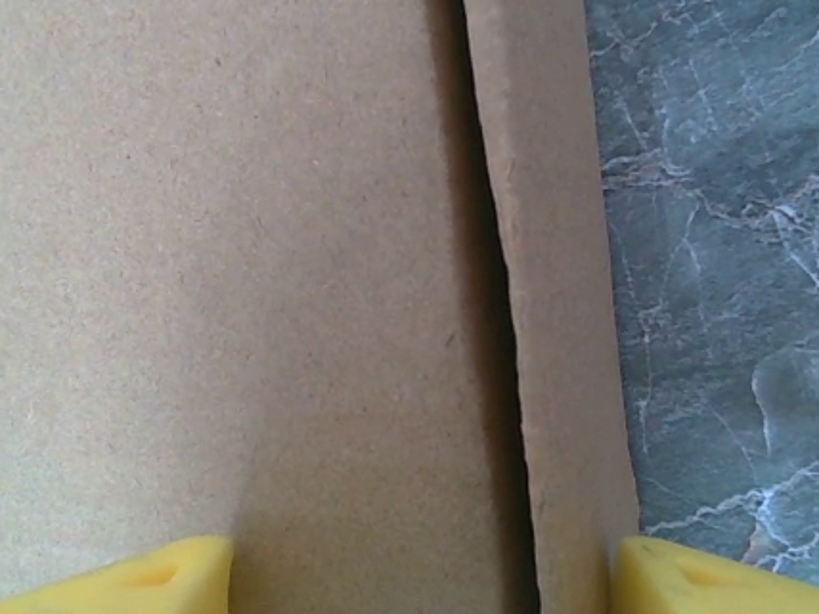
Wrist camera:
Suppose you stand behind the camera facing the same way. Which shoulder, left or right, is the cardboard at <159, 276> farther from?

right

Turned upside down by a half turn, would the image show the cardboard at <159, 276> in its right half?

yes

